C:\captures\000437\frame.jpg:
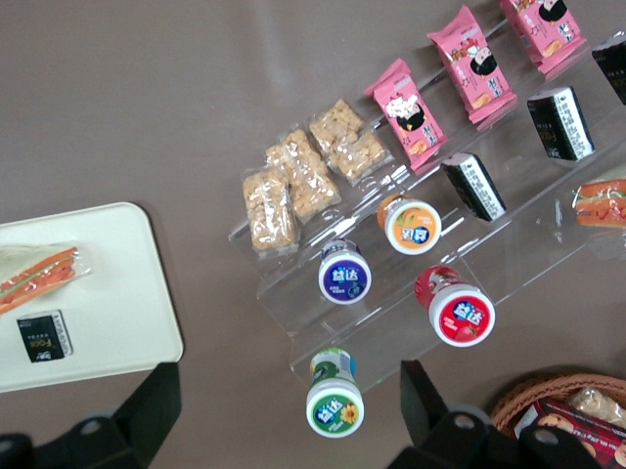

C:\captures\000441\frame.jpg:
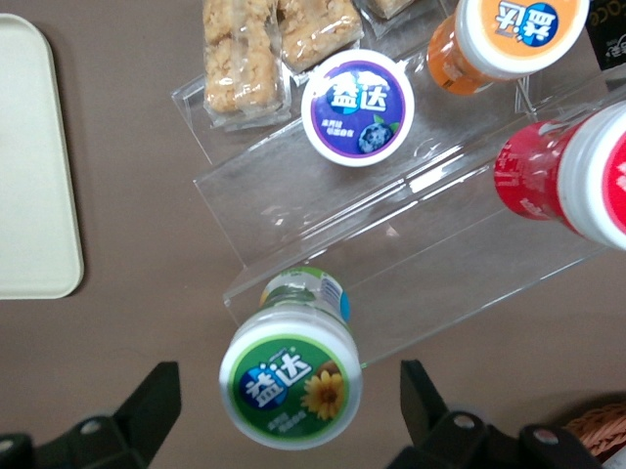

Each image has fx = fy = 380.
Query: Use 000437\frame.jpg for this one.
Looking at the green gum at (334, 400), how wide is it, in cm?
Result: Approx. 5.0 centimeters.
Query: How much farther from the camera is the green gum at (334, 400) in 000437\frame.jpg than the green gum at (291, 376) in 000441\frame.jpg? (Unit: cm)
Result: 21.1 centimeters.
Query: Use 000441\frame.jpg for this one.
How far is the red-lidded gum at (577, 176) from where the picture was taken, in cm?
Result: Approx. 12.8 centimeters.
